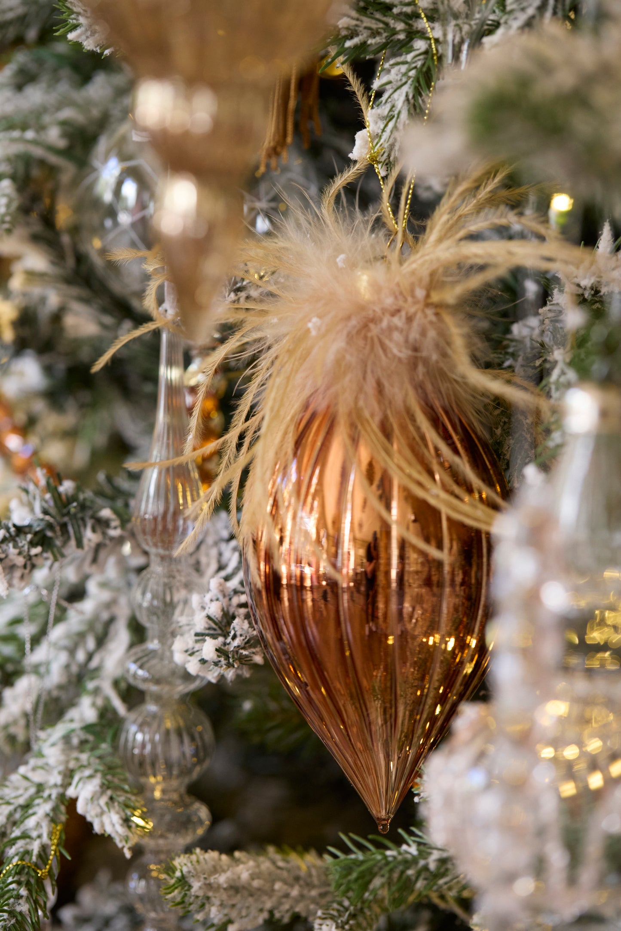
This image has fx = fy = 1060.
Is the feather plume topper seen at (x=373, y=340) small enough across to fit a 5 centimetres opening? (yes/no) No
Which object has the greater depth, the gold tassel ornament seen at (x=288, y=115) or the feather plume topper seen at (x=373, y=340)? The gold tassel ornament
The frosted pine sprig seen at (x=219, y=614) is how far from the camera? 30.6 centimetres
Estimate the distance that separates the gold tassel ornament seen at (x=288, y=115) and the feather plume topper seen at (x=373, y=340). 11.9 centimetres
